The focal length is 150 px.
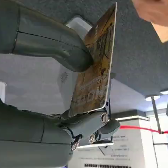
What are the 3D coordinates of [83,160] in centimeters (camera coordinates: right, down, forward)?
(-2.6, 245.8, 480.6)

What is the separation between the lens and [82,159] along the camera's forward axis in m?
4.822

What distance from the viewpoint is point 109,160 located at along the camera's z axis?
4477 mm

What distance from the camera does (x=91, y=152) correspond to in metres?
4.772

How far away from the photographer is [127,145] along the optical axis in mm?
4400

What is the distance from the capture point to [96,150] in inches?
186.13

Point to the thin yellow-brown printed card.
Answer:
(94,66)

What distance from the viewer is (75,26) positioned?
4.284ft

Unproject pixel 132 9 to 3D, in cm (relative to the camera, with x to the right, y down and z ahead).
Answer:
(41.1, -63.0, 126.7)

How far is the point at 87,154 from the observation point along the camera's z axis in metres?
4.819

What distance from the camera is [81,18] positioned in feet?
4.329
